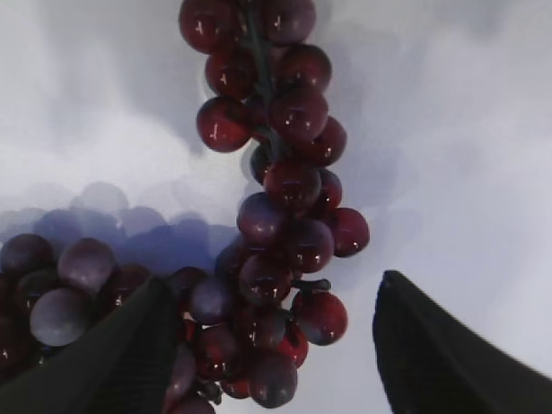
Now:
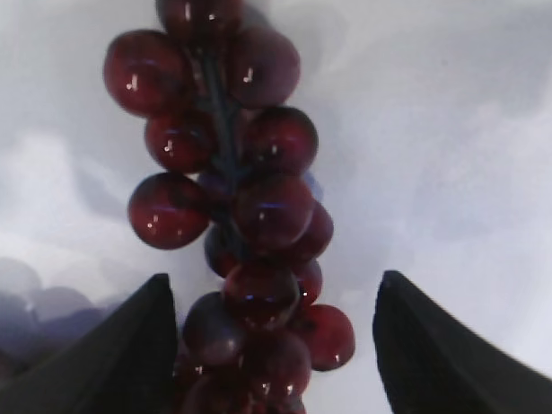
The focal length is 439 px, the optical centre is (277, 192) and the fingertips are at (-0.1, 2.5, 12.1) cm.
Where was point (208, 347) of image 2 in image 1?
[255, 228]
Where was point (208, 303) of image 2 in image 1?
[254, 197]
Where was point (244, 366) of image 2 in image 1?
[283, 245]
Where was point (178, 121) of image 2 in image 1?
[229, 57]
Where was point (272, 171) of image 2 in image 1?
[296, 86]
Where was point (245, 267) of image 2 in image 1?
[280, 163]
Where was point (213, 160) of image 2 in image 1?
[254, 85]
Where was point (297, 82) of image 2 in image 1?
[314, 24]
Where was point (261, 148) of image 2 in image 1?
[289, 75]
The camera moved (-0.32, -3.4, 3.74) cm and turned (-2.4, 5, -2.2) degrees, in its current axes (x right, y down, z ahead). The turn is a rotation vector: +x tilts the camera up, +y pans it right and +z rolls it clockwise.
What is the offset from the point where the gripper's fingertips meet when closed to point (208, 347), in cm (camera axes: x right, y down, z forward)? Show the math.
Match in image 1: (255, 228)
Lens distortion: small
Without the rotation = (255, 228) rotated by (2.4, -5, 2.2) degrees = (215, 208)
Disparity in y = 208 - 347 = -139 px
Pixels from centre = 208 - 192 = 16 px
Depth = (focal length * move down - pixels from centre * move ahead) / disparity = (439 * (-3.4) - 16 * 3.74) / (-139) = (-1492.6 - 59.84) / (-139) = -1552.44 / (-139) = 11.2 cm
Right of the camera = (x - centre x) * depth / focal length = (208 - 277) * 11.2 / 439 = -1.8 cm
Down from the camera = (y - centre y) * depth / focal length = (347 - 192) * 11.2 / 439 = 4.0 cm
From the fingertips = (right, down, depth) - fingertips = (-1.8, 4.0, 11.2) - (-0.1, 2.5, 12.1) = (-1.7, 1.5, -0.9) cm
Would the fingertips close on that exact spot? yes
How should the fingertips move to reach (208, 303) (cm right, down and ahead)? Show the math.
Match in image 1: (254, 197)
Lens distortion: small
Without the rotation = (254, 197) rotated by (2.4, -5, 2.2) degrees = (215, 177)
Disparity in y = 177 - 303 = -126 px
Pixels from centre = 177 - 192 = -15 px
Depth = (focal length * move down - pixels from centre * move ahead) / disparity = (439 * (-3.4) - (-15) * 3.74) / (-126) = (-1492.6 - (-56.1)) / (-126) = -1436.5 / (-126) = 11.4 cm
Right of the camera = (x - centre x) * depth / focal length = (208 - 277) * 11.4 / 439 = -1.8 cm
Down from the camera = (y - centre y) * depth / focal length = (303 - 192) * 11.4 / 439 = 2.9 cm
From the fingertips = (right, down, depth) - fingertips = (-1.8, 2.9, 11.4) - (-0.1, 2.5, 12.1) = (-1.7, 0.4, -0.7) cm
Would the fingertips close on that exact spot? yes
